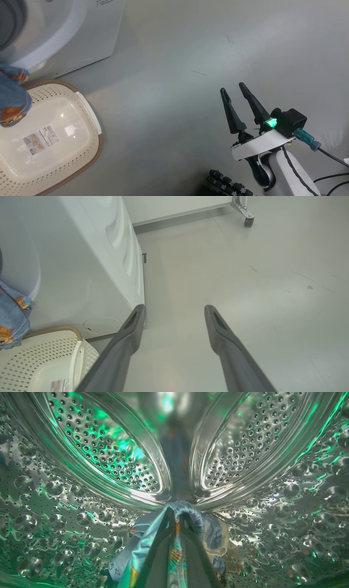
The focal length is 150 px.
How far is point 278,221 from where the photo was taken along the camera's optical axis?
78.5cm

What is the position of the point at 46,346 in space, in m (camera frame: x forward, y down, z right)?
(0.405, 0.150, -0.367)

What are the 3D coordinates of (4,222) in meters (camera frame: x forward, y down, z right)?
(0.195, -0.104, -0.247)

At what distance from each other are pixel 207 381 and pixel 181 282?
353 millimetres

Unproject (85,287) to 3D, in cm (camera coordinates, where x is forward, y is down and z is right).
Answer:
(29.7, -1.4, -18.2)

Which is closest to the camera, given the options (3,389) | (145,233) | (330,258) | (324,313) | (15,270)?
(15,270)

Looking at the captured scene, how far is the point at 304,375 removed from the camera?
0.365 m

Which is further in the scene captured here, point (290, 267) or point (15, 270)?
point (290, 267)

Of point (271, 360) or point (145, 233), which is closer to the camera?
point (271, 360)

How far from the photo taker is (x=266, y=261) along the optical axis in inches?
24.38

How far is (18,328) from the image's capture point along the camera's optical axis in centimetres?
27.8

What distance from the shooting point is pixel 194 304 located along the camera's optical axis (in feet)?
1.757

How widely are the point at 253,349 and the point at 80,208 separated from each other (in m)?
0.500

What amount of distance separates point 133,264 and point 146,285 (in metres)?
0.153

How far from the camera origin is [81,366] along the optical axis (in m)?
0.319

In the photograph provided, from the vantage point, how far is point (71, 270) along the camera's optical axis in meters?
0.260

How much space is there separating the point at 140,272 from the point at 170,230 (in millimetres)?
407

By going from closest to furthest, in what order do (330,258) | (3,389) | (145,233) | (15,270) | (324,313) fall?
(15,270)
(3,389)
(324,313)
(330,258)
(145,233)

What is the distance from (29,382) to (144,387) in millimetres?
358

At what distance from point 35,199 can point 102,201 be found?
0.572ft

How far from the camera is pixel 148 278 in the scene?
0.640 metres

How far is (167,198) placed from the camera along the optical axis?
74.6 centimetres

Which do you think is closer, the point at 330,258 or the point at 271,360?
the point at 271,360
